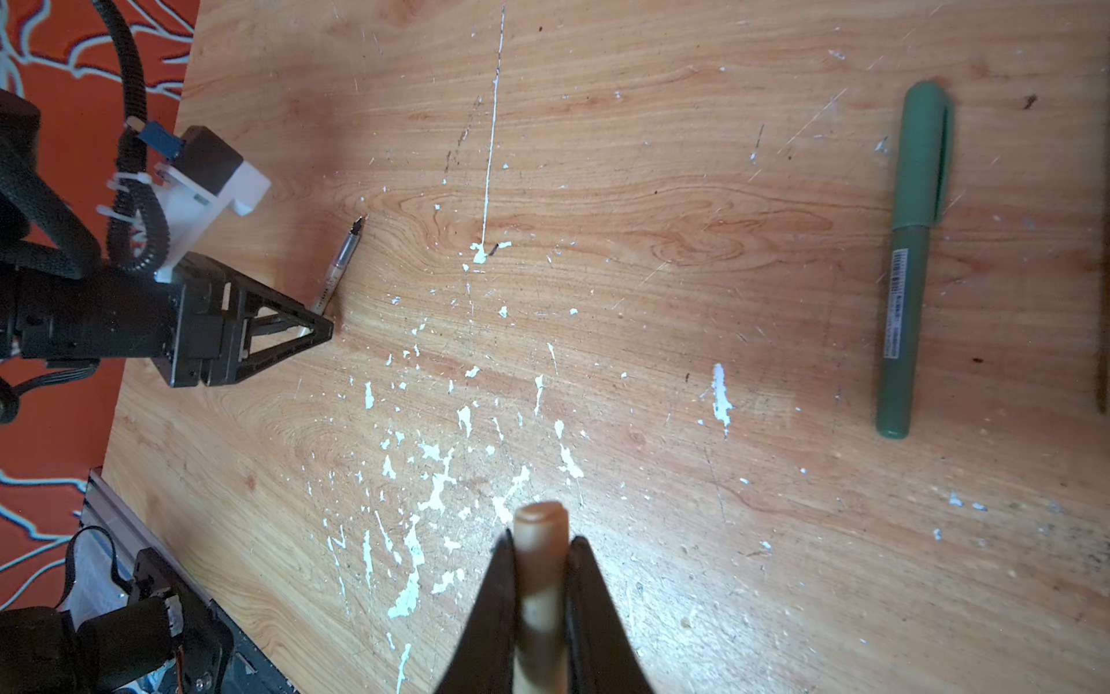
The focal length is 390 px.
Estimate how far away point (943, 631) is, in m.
0.15
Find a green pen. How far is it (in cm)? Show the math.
Position in the image: (927, 111)
Edge pixels: (895, 438), (931, 82)
Size in pixels = √((931 − 895)² + (438 − 82)²) = 358 px
Real size ≈ 13.9 cm
Distance from the camera = focal length × real size / size in pixels = 390 × 13.9 / 358 = 15.1 cm
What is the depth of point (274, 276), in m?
0.39
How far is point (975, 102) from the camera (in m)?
0.16
